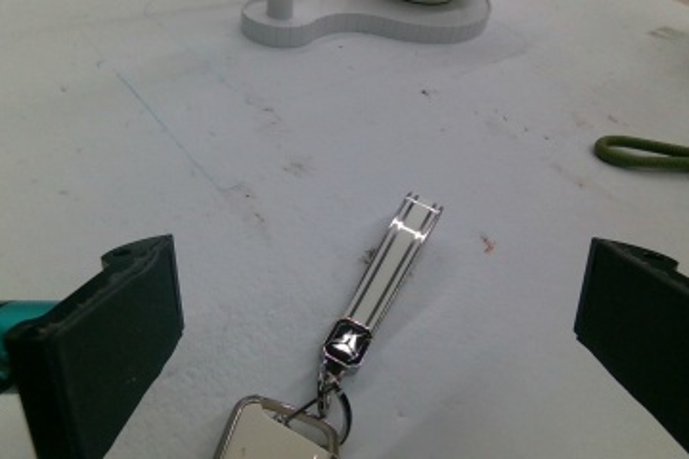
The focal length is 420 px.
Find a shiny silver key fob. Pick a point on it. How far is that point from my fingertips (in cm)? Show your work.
Where the fingertips would meet: pixel (372, 257), depth ≈ 11.4 cm
Shiny silver key fob: pixel (259, 438), depth ≈ 12.7 cm
Ahead = object depth - fingertip depth = 12.7 - 11.4 = 1.3 cm
Right of the fingertips ≈ -3.4 cm
Down from the fingertips ≈ 5.7 cm
Distance = sqrt(ahead^2 + right^2 + down^2) = sqrt(1.3^2 + (-3.4)^2 + 5.7^2) = 6.8 cm
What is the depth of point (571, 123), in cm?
30.3
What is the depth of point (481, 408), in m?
0.16
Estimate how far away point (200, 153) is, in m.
0.23
